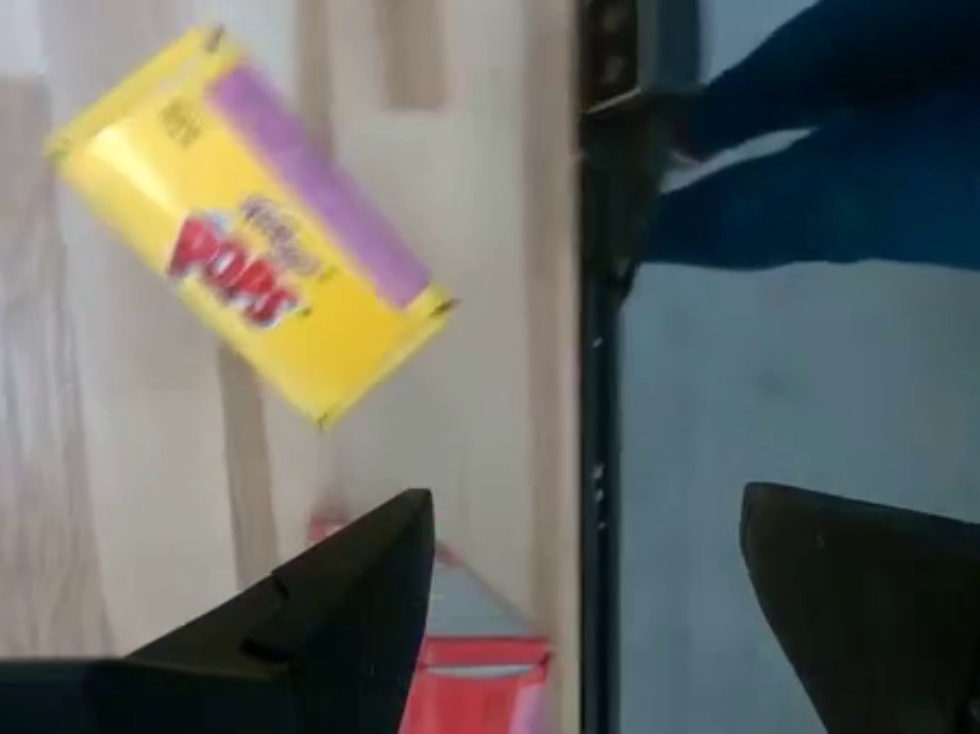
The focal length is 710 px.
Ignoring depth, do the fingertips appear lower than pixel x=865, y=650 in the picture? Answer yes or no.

No

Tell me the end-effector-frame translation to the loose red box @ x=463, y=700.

Left by 0.024 m, then down by 0.070 m, then forward by 0.036 m

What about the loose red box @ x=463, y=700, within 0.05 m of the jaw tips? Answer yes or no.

No

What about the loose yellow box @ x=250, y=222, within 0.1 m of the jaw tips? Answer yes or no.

Yes

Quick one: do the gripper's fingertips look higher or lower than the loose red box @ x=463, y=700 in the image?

Higher

